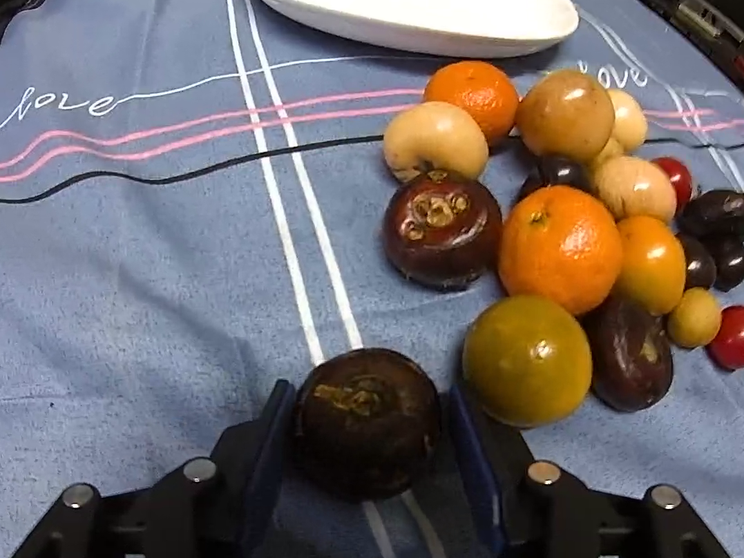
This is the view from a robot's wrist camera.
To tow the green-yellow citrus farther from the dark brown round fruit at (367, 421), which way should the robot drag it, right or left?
Right
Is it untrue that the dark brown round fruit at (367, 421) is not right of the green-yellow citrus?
No
